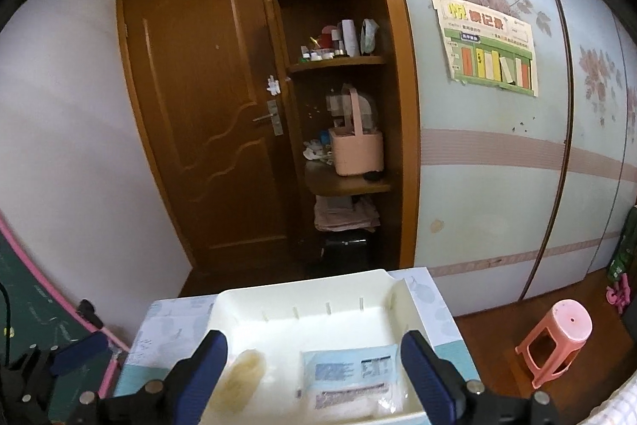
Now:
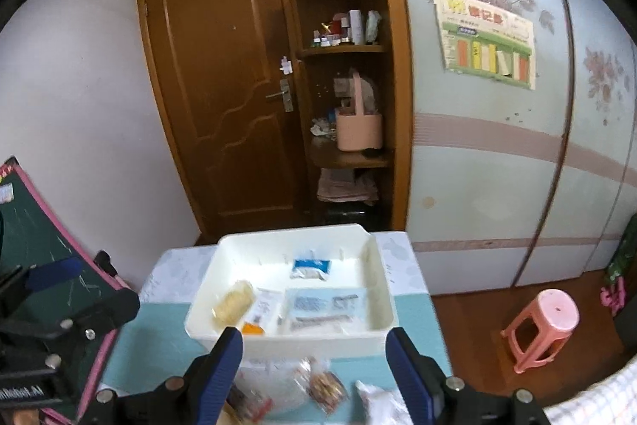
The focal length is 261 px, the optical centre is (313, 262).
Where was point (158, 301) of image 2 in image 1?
[150, 364]
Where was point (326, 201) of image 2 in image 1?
[325, 230]
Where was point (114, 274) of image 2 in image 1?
[100, 325]
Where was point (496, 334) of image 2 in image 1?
[510, 351]
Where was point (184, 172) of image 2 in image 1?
[170, 204]
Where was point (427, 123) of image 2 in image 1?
[434, 140]
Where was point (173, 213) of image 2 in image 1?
[161, 249]
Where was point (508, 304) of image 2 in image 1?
[516, 318]
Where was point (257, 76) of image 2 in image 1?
[242, 99]
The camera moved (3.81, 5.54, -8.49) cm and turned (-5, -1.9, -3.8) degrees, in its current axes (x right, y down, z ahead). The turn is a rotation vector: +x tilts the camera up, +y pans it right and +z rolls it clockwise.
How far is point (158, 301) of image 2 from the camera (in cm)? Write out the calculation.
Same point in image 1: (150, 364)
Lens distortion: too large to triangulate
Depth by eye ~ 52.3 cm
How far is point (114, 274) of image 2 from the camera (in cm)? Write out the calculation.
Same point in image 1: (100, 325)
Lens distortion: too large to triangulate
Depth by eye ~ 67.8 cm
